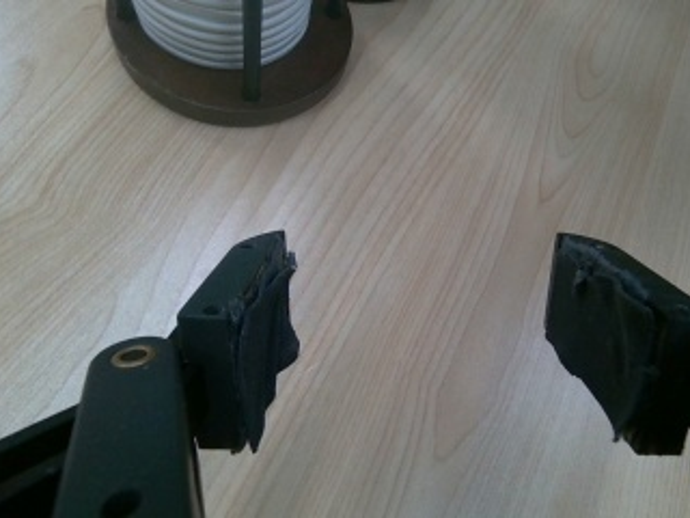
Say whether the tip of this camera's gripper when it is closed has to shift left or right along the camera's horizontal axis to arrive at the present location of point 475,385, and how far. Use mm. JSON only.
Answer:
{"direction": "right", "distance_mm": 35}

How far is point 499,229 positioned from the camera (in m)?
0.209

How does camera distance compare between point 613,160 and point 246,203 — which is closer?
point 246,203

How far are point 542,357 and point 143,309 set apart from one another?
0.517 ft

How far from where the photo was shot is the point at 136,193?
0.189 m

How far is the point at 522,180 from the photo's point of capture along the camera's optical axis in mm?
222

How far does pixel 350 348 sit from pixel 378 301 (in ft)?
0.074

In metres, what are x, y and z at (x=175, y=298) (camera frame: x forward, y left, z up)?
(0.176, 0.062, -0.015)

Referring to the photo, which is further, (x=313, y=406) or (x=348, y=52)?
(x=348, y=52)

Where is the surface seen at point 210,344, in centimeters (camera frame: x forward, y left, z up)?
(7.3, 2.0, -1.3)

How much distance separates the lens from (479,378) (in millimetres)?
183

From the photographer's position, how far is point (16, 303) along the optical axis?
167 mm

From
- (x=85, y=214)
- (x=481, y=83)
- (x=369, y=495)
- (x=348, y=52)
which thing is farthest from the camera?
(x=481, y=83)

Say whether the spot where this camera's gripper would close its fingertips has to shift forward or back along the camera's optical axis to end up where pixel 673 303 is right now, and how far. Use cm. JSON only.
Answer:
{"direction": "back", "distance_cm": 4.0}

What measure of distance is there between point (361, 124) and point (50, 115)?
0.128 metres

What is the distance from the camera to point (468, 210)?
21.1 centimetres

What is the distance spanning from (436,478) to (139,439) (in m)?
0.138

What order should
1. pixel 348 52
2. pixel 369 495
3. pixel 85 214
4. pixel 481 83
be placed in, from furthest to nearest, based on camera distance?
pixel 481 83 > pixel 348 52 > pixel 85 214 > pixel 369 495

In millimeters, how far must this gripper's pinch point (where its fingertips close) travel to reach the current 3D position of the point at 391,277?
82

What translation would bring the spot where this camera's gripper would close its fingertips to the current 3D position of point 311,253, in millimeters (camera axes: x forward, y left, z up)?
(80, 30, 4)

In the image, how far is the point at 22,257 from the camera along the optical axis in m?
0.173

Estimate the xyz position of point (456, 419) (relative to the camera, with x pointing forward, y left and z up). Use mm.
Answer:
(176, -42, -61)

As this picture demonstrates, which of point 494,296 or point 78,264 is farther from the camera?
point 494,296

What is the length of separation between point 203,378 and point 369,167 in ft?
0.500

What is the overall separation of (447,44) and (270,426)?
0.207 m

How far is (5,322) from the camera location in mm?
164

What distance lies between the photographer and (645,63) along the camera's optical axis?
269 mm
